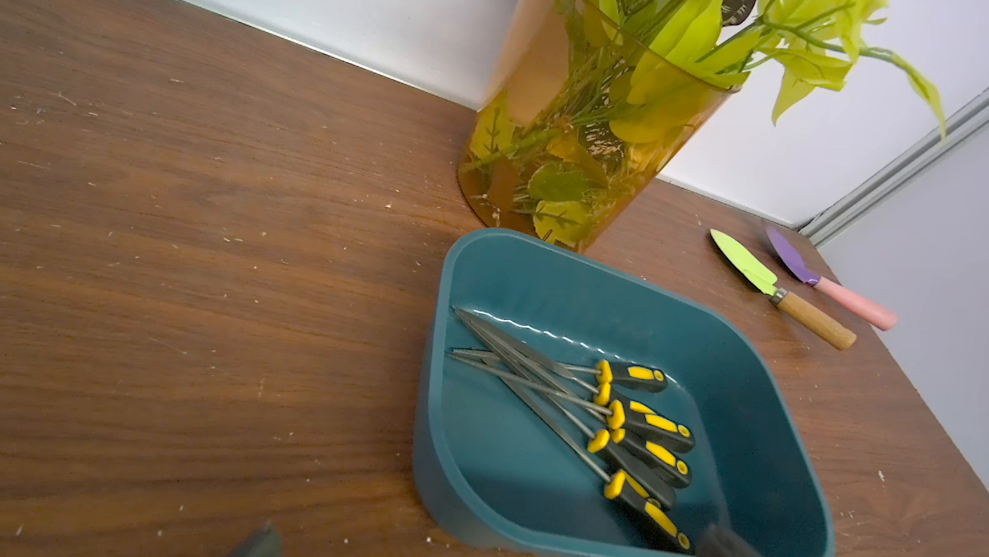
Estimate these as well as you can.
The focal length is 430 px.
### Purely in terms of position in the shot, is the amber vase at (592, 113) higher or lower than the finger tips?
higher

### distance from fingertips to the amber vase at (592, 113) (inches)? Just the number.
10.5

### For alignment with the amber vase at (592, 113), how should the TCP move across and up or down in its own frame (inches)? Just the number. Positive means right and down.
(2.9, -2.3)

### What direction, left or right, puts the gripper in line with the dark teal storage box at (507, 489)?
right

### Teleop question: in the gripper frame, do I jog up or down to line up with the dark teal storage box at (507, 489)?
down

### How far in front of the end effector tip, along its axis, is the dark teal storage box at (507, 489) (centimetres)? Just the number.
10.5

